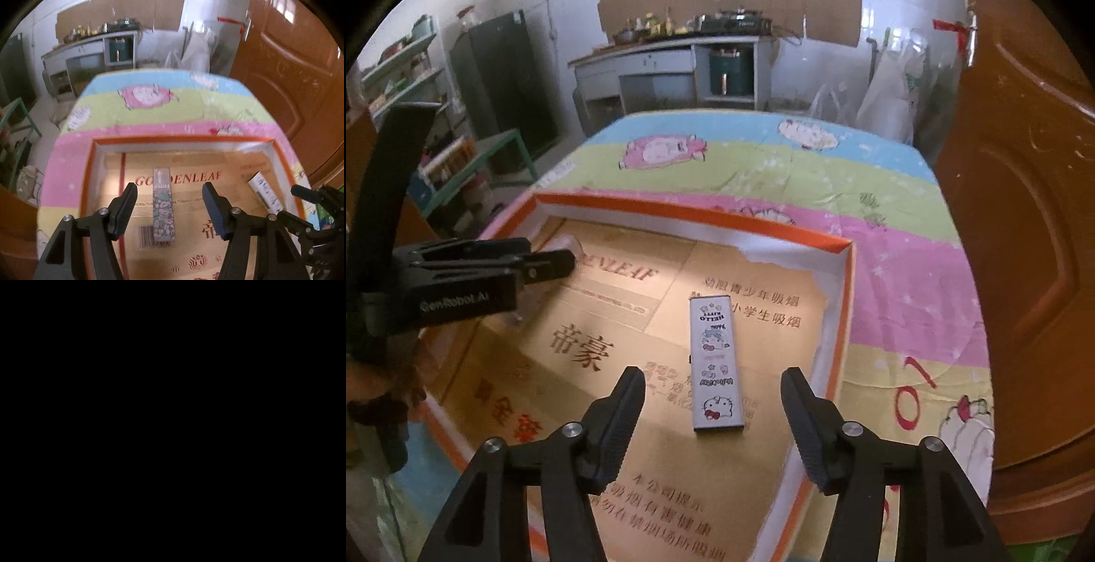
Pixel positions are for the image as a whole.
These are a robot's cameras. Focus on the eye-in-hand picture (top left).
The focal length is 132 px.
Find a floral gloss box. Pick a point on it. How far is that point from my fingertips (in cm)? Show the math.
Where the fingertips would meet: pixel (170, 185), depth ≈ 13.1 cm
Floral gloss box: pixel (163, 204), depth ≈ 12.0 cm
Ahead = object depth - fingertip depth = 12.0 - 13.1 = -1.1 cm
Right of the fingertips ≈ -0.6 cm
Down from the fingertips ≈ 1.7 cm
Distance = sqrt(ahead^2 + right^2 + down^2) = sqrt((-1.1)^2 + (-0.6)^2 + 1.7^2) = 2.1 cm
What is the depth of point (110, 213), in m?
0.07
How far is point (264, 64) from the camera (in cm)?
47.0
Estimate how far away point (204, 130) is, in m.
0.22
